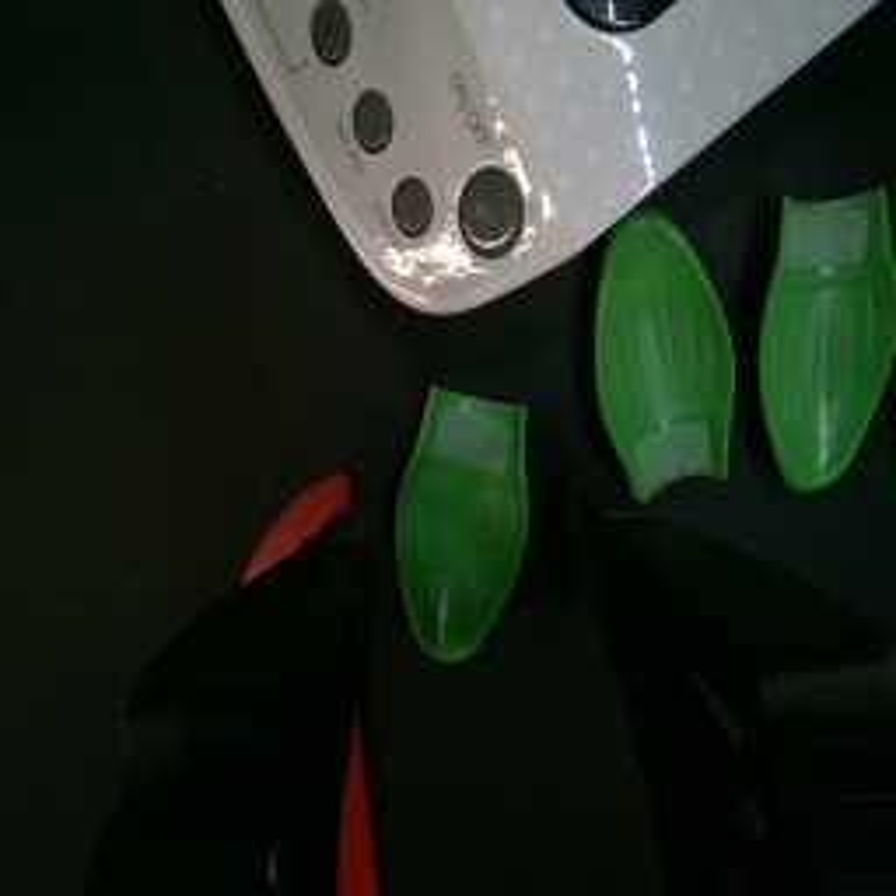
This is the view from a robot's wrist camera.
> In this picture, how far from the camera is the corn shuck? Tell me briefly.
Looks like 135 mm.
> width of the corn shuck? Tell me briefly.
32 mm or so.
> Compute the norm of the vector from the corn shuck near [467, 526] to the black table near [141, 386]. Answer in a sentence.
They're about 87 mm apart.
